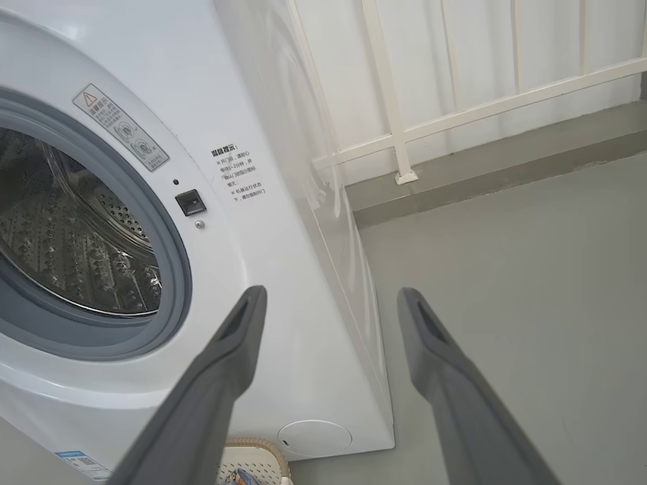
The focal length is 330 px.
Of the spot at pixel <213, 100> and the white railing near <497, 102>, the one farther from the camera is the white railing near <497, 102>.
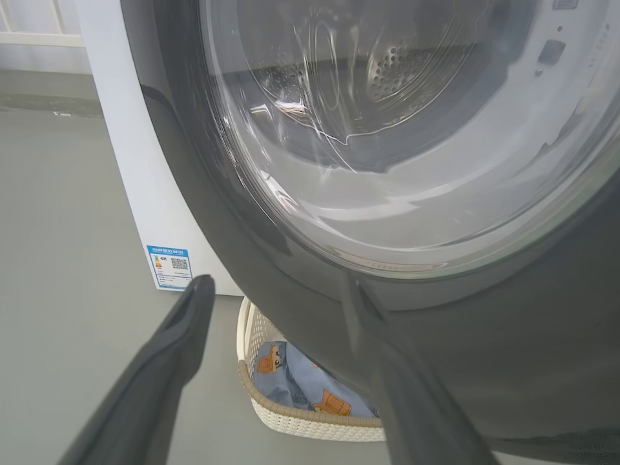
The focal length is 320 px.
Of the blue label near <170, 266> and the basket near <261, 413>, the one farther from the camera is the blue label.
